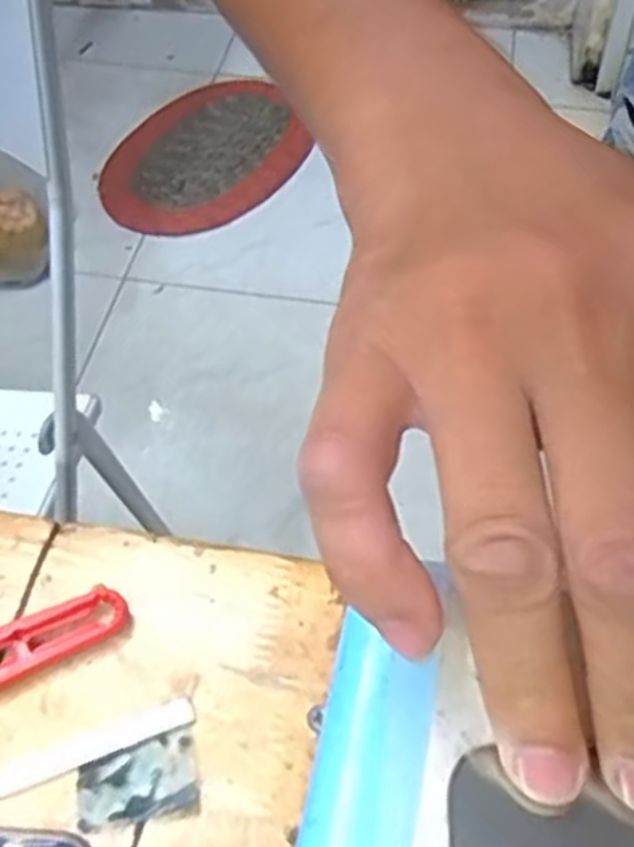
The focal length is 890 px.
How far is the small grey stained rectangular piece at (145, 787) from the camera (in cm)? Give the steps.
Opposite edges: (77, 793), (199, 770)
Physical size: about 4.2 cm
Apparent size = sqrt((199 - 77)^2 + (793 - 770)^2) = 124 px
Distance from the camera = focal length * physical size / apparent size = 890 * 4.2 / 124 = 30.1 cm
